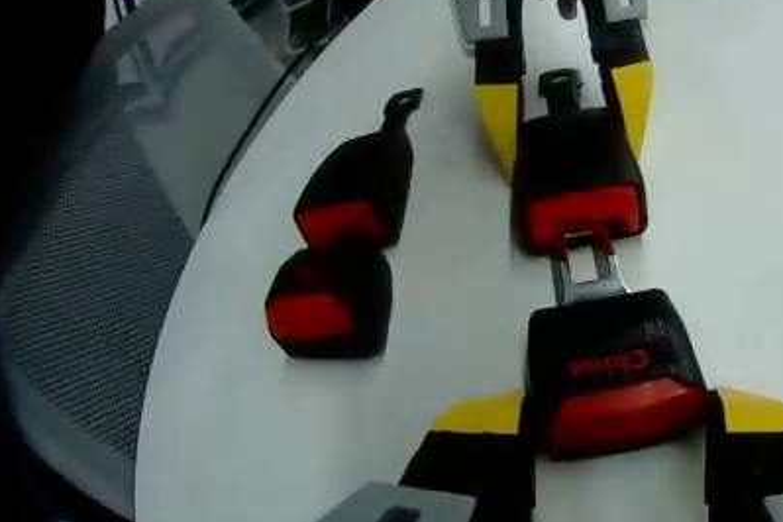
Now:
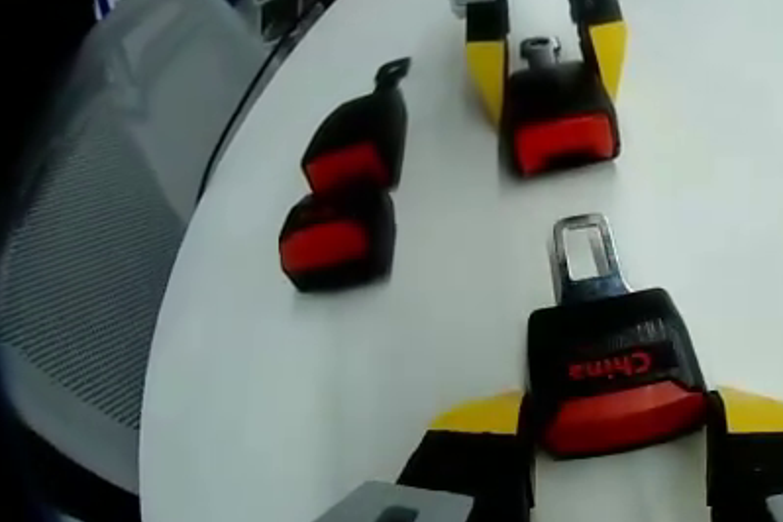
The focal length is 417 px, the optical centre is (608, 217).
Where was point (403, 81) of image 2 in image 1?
[412, 116]
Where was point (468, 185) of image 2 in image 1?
[473, 248]
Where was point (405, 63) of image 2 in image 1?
[416, 95]
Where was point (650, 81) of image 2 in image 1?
[680, 128]
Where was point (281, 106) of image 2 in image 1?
[290, 133]
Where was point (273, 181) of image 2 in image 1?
[274, 219]
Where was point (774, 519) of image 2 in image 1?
on the gripper
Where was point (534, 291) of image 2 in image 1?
hidden
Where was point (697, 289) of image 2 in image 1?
hidden
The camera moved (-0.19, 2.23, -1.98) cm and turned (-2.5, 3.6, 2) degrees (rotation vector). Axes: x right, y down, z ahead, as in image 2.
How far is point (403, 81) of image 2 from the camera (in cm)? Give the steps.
Same point in image 1: (412, 116)
Lens distortion: too large to triangulate
Estimated depth ≈ 25.6 cm
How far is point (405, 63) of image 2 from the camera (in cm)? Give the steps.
Same point in image 1: (416, 95)
Lens distortion: too large to triangulate
Estimated depth ≈ 27.3 cm
